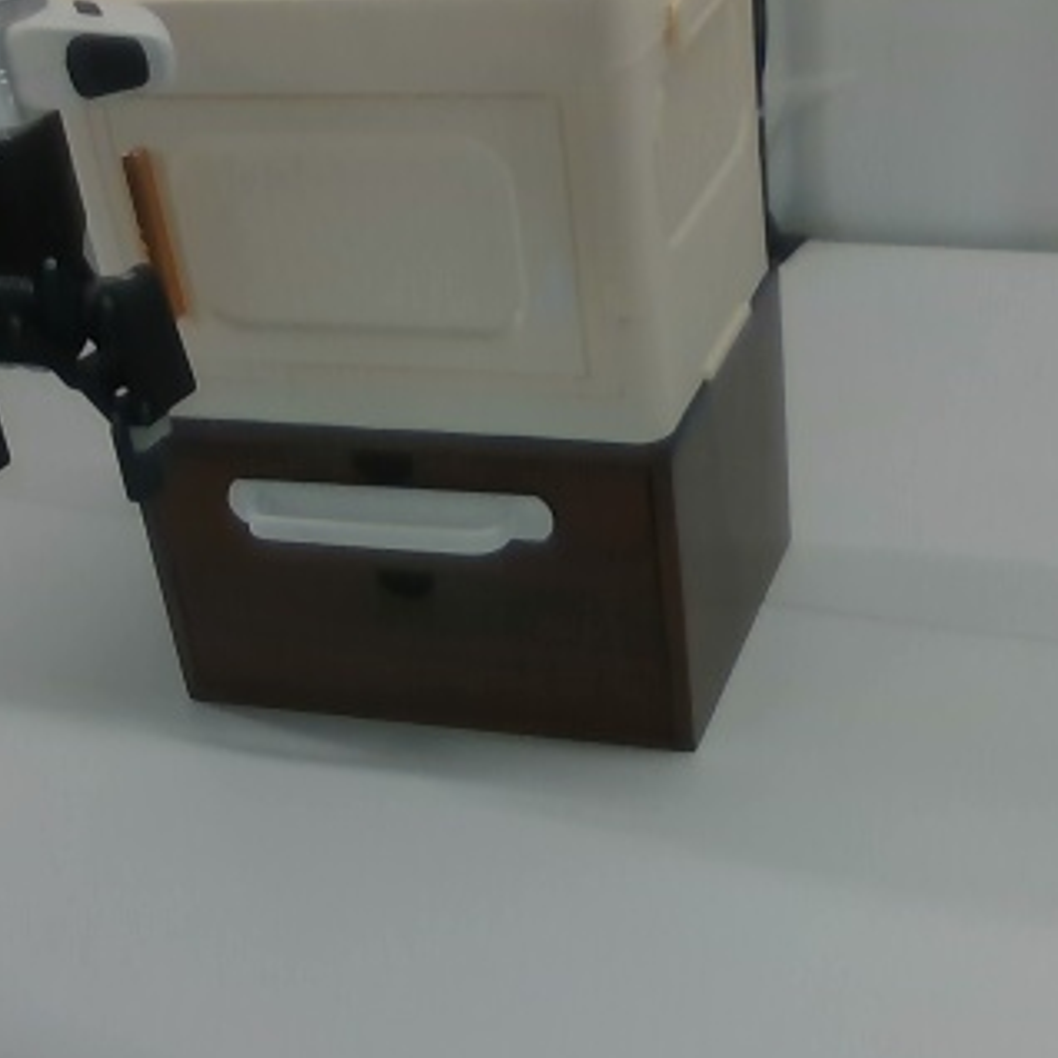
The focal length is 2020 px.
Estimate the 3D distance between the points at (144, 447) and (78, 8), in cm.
18.2
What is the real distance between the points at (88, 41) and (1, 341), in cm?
14.1
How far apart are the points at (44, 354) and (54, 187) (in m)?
0.071
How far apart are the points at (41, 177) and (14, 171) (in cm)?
1.3
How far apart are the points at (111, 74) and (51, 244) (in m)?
0.074
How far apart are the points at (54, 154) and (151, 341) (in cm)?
8.5
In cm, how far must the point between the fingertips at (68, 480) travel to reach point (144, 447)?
6.2
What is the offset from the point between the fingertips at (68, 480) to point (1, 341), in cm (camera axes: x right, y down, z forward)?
-2.0, -5.7, -4.3
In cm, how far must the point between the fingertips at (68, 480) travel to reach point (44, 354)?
7.7
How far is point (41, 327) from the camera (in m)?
0.857
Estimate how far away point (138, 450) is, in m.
0.881
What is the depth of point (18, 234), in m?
0.827
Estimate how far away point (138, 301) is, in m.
0.841
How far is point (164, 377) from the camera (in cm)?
86.5
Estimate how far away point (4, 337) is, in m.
0.877
